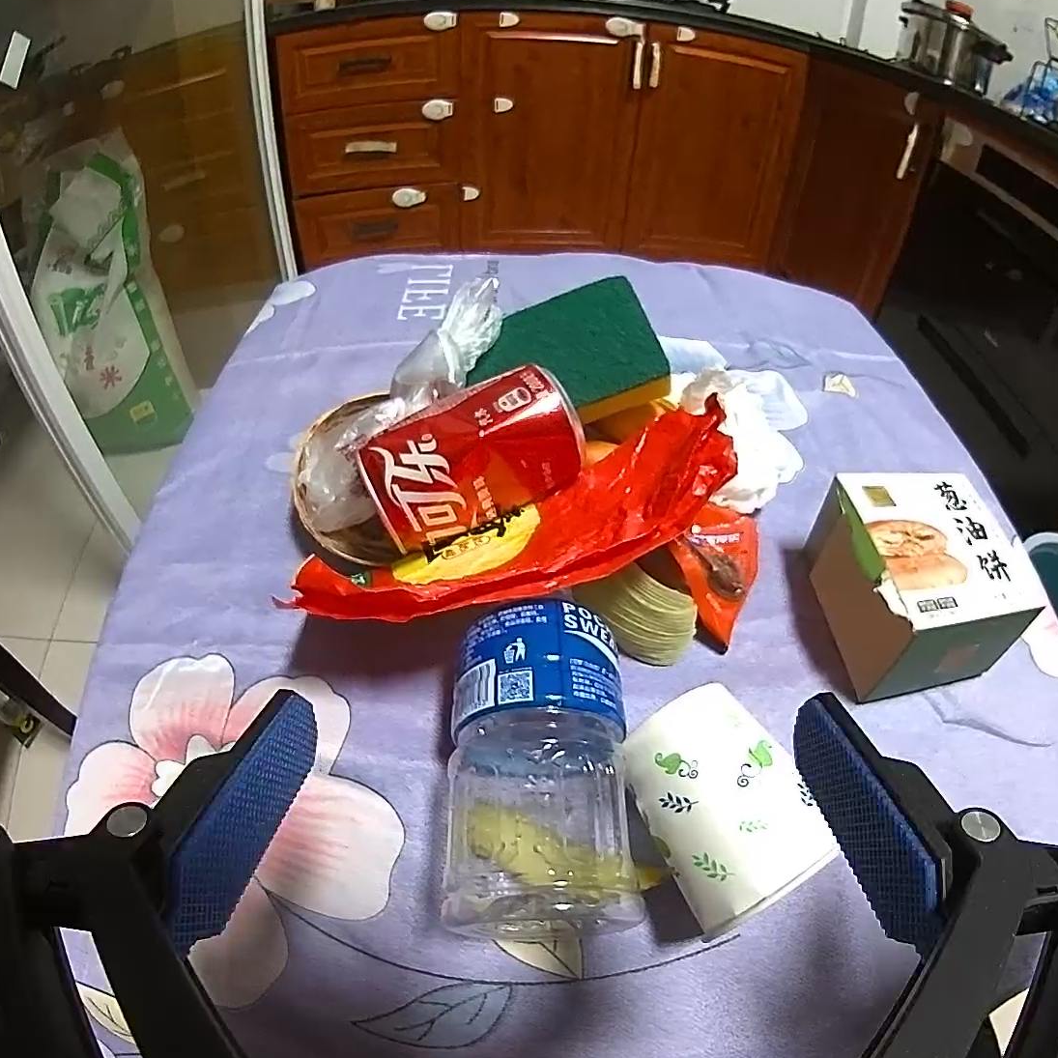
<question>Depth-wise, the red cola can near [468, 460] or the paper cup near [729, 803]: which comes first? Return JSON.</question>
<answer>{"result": "paper cup"}</answer>
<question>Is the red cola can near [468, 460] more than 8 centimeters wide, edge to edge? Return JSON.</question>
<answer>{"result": false}</answer>
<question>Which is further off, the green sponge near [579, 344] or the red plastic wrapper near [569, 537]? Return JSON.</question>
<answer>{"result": "green sponge"}</answer>
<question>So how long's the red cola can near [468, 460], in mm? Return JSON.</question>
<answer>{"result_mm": 94}</answer>
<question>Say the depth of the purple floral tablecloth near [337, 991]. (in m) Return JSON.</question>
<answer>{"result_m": 0.169}</answer>
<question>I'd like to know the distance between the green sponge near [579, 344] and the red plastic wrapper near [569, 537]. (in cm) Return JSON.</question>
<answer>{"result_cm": 12.7}</answer>
